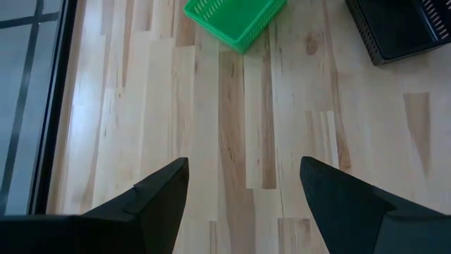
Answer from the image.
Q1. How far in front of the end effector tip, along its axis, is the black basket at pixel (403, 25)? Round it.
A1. Still 11 in.

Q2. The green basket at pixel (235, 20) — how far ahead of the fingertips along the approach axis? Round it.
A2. Around 14 in to go.

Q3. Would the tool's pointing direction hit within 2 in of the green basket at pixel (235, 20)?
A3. Nope

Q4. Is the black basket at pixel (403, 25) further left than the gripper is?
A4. Nope

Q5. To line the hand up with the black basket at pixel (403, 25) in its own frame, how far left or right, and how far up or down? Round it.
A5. You'd move 10 in to the right and 3 in up.

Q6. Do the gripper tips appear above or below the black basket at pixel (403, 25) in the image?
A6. In the image, the gripper tips are below the black basket at pixel (403, 25).

